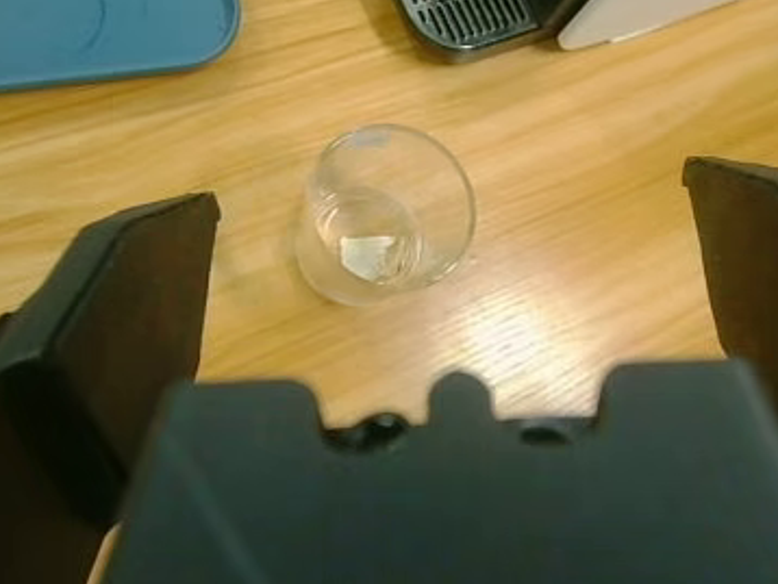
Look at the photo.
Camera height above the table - 13 in
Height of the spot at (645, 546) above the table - 11 in
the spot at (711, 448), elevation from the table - 11 in
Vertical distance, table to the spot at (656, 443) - 11 in
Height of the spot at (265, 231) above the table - 0 in
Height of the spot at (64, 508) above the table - 9 in
